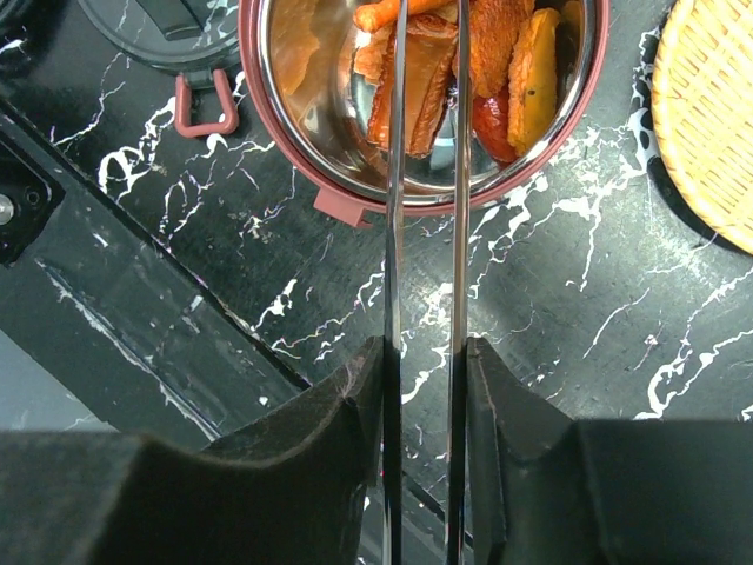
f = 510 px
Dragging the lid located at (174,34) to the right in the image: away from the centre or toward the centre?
Toward the centre.
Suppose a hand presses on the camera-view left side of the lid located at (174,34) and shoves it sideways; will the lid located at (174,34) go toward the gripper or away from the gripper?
Toward the gripper.
